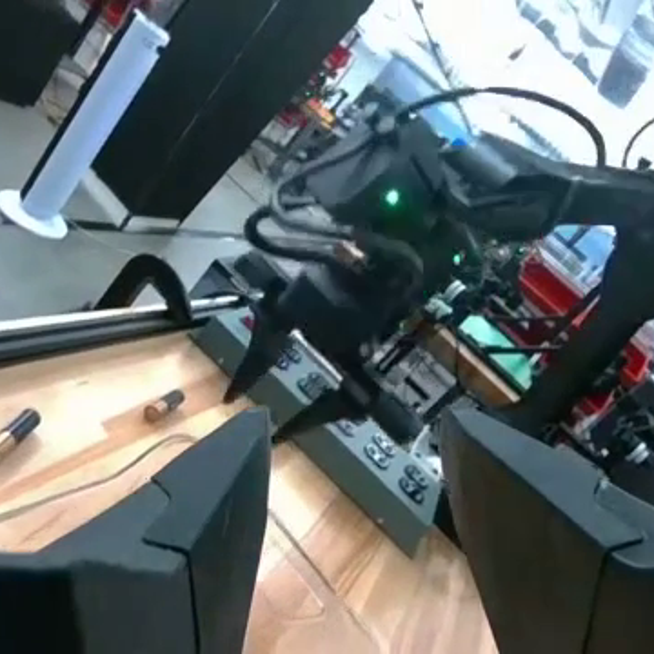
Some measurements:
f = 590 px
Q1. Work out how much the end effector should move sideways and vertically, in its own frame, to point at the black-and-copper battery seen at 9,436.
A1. left by 20.2 centimetres and down by 13.4 centimetres

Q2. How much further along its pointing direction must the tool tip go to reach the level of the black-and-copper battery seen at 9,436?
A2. 22.9 centimetres

